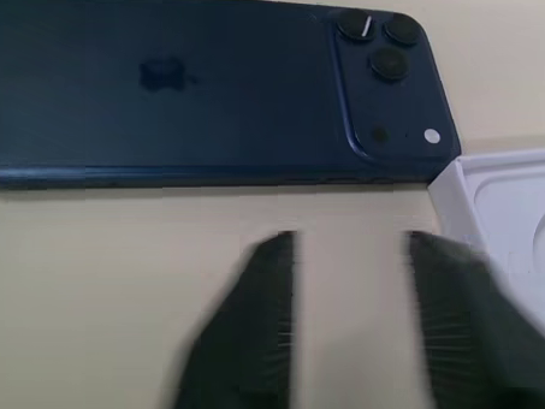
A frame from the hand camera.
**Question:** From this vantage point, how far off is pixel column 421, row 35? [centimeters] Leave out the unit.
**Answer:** 19.0

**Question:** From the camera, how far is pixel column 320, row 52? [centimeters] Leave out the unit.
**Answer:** 17.9

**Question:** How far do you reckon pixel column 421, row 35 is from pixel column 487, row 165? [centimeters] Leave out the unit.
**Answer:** 6.1

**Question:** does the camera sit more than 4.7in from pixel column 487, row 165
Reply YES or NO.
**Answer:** YES

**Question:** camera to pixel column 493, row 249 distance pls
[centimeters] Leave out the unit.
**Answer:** 15.6

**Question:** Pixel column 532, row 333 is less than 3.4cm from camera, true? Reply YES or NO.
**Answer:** NO

